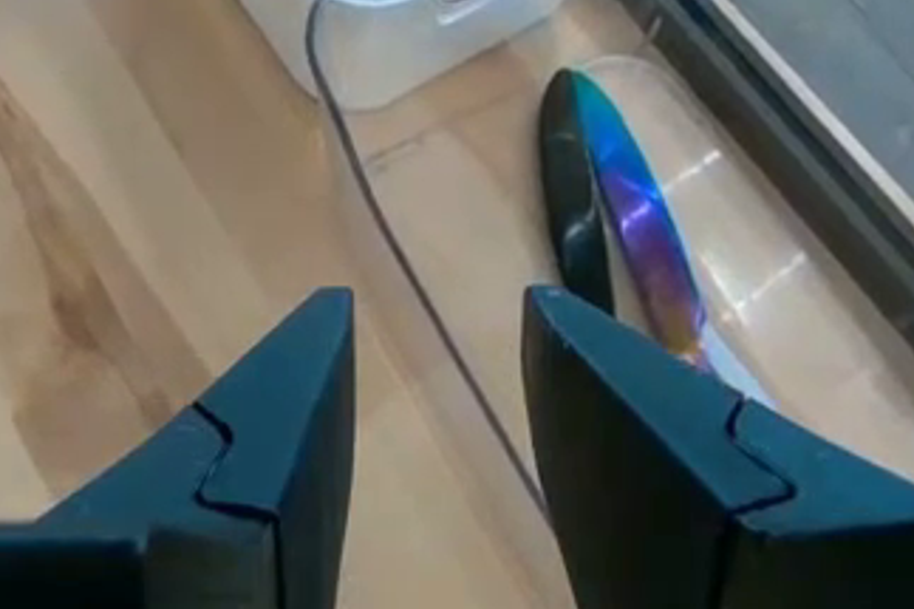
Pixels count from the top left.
jaw tips to the iridescent utensil at (635, 228) forward along the gripper's axis ... 20.1 cm
lateral correction for the iridescent utensil at (635, 228) ... Right
